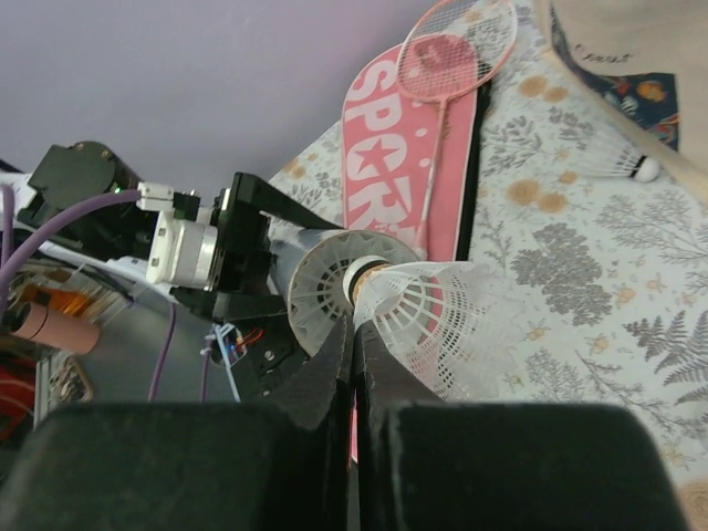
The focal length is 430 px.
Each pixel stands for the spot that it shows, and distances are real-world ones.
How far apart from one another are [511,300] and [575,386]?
0.376ft

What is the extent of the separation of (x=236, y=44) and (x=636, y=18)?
573 millimetres

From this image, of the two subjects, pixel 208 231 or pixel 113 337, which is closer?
pixel 208 231

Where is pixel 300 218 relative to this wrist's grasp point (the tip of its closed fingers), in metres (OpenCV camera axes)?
(-0.047, -0.063, 0.219)

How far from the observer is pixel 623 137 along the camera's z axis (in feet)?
1.705

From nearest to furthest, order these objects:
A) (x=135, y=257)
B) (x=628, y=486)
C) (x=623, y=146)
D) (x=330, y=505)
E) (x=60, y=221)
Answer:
(x=628, y=486) < (x=330, y=505) < (x=60, y=221) < (x=135, y=257) < (x=623, y=146)

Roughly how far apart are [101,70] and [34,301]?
498mm

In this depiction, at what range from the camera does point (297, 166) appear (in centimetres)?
80.4

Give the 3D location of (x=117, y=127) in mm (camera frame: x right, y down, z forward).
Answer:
(-389, -230, 694)

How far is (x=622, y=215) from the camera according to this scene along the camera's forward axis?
0.481 metres

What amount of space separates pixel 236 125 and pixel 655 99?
633mm

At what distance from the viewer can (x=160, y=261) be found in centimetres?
27.4

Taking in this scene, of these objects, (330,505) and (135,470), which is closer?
(135,470)

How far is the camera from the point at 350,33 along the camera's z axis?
2.483 ft

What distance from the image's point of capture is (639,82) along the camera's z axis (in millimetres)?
397

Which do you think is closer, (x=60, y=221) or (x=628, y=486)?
(x=628, y=486)

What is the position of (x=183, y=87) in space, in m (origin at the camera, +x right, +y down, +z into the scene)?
(-0.285, -0.296, 0.698)

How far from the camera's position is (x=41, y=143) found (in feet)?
2.175

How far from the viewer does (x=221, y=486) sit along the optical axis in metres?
0.030

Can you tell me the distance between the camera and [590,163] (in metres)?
0.525

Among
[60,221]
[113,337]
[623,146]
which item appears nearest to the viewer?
[60,221]

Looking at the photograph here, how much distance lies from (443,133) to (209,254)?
46.3 centimetres

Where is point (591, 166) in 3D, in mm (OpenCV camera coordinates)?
(283, -126, 523)

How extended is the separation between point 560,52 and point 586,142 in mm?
114

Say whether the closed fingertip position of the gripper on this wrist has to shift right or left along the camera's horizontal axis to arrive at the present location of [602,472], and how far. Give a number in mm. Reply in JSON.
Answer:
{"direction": "right", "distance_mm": 19}

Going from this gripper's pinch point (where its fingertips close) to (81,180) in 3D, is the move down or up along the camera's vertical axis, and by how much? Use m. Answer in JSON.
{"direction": "up", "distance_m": 0.082}

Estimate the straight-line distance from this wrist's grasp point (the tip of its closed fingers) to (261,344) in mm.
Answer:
519
